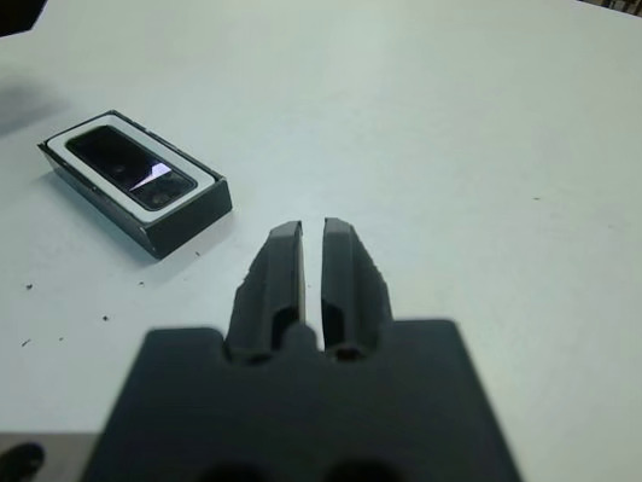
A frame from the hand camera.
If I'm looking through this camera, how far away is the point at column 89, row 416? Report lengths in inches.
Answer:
Around 4.8 in
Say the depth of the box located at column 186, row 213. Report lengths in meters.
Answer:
Around 0.169 m
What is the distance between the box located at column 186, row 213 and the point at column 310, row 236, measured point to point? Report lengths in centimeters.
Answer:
Around 6.2 cm
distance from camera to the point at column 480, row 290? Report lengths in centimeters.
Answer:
Around 16.6 cm
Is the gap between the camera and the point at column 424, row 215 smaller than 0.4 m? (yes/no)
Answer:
Yes
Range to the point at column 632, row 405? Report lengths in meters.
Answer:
Around 0.134 m
